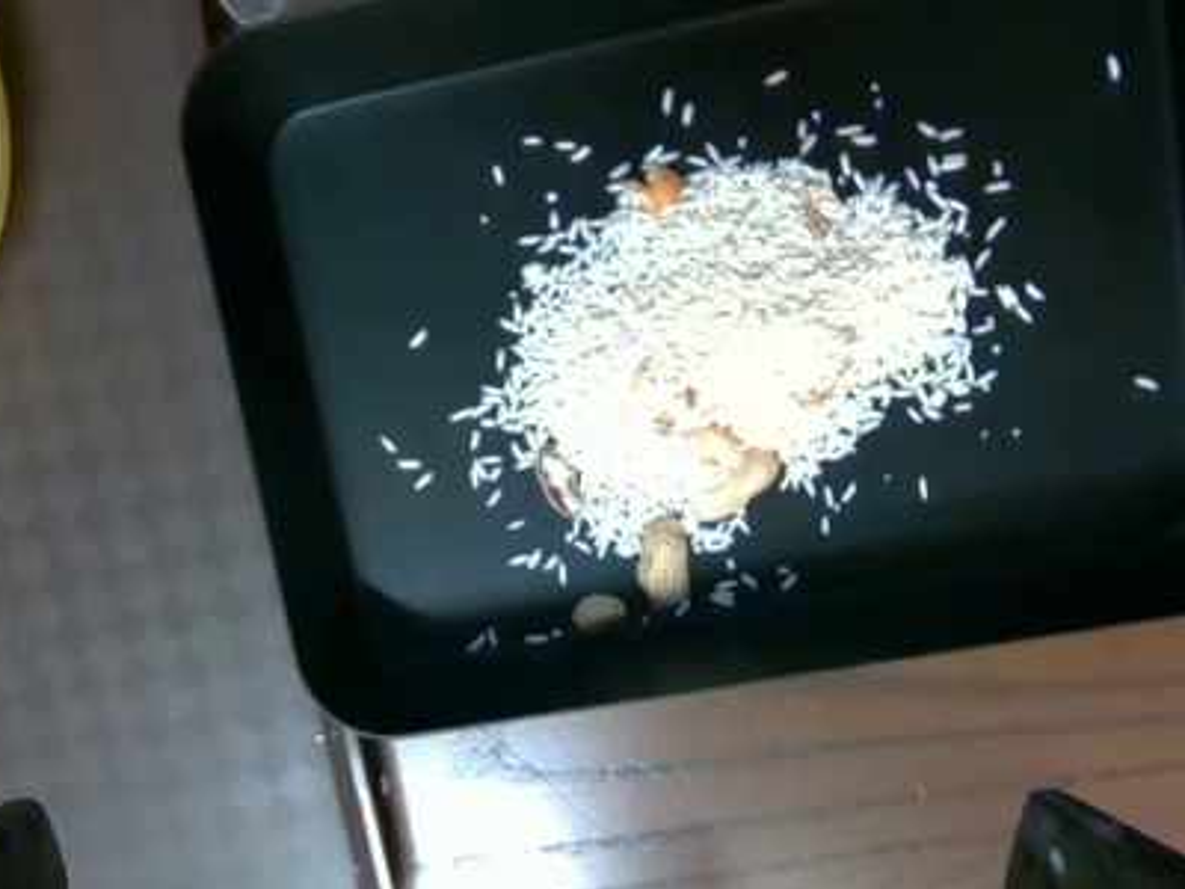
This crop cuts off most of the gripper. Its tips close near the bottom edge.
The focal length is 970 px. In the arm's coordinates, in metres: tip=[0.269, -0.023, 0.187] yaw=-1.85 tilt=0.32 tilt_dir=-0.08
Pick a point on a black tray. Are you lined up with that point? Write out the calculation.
Black tray: at (1159, 502)
Where the gripper would land: (562, 570)
Offset right in the picture: about 0.172 m
Offset up in the picture: about 0.021 m
Picture right, in the arm's axes = (cos(yaw), sin(yaw)) = (cos(-1.85), sin(-1.85)) = (-0.276, -0.961)
Picture up, in the arm's axes = (-sin(yaw), cos(yaw)) = (0.961, -0.276)
Move = offset right * picture right + offset up * picture up = 0.172 * (-0.276, -0.961) + 0.021 * (0.961, -0.276) = (-0.027, -0.171) m
Goal = tip + move = (0.269, -0.023) + (-0.027, -0.171) = (0.242, -0.194) m
Length of the move = sqrt((-0.027)^2 + (-0.171)^2) = 0.173 m
Lined up (within 0.02 m)? 0.173 >= 0.02, so no
